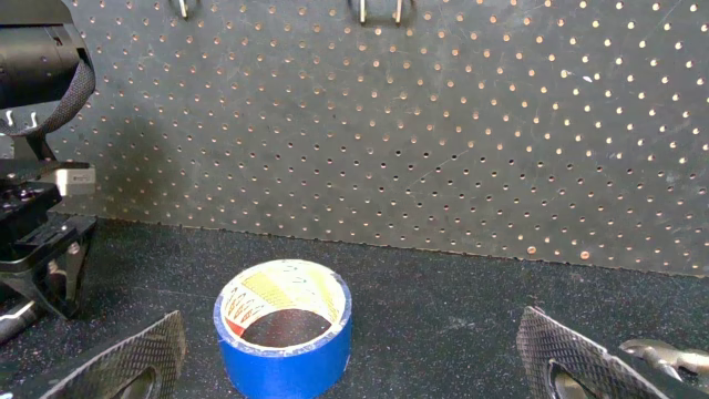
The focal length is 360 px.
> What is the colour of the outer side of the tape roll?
The outer side of the tape roll is blue.
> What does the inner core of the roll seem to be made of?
The inner core seems to be made of cardboard.
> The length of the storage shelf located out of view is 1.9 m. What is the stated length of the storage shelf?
The stated length of the storage shelf is 1.9 m.
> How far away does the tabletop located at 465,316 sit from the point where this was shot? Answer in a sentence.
Relative to the camera, the tabletop located at 465,316 sits at a depth of 11.5 inches.
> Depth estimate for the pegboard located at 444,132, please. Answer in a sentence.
The photo places the pegboard located at 444,132 at a depth of 12.6 inches.
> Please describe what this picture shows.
The picture shows a roll of tape standing on a dark, speckled surface in front of a perforated board, with gripper fingers at the lower edge and black mechanical equipment at the left.
